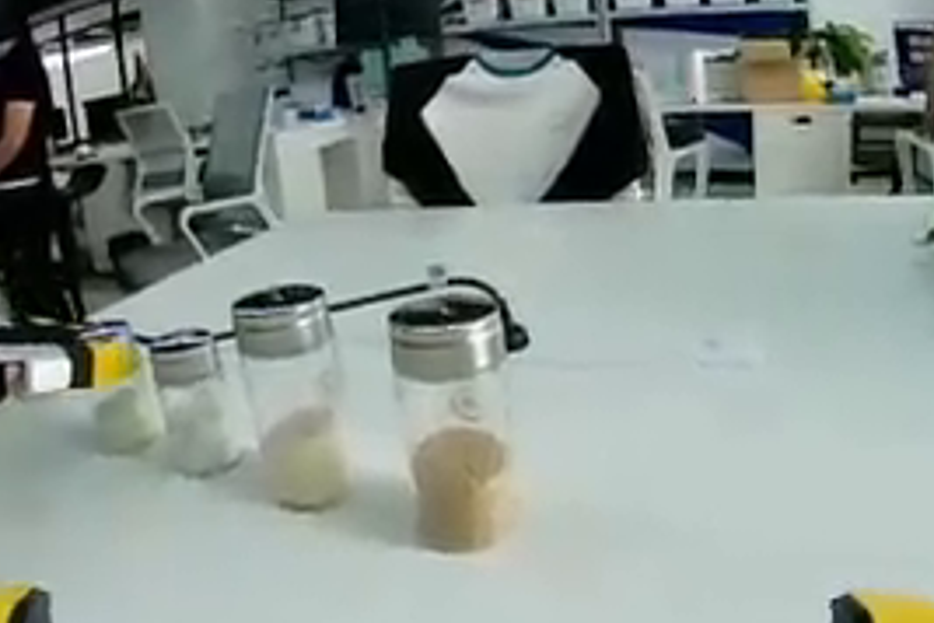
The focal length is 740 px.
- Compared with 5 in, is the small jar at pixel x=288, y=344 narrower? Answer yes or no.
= yes
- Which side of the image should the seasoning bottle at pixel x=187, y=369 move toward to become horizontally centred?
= right
